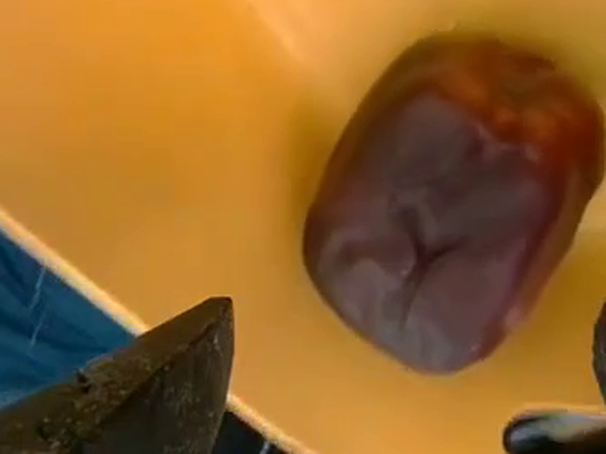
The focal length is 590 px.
Let me know whether the small dark red fruit exceeds 2 centimeters in width. Write 1 for yes and 0 for no.
Answer:
1
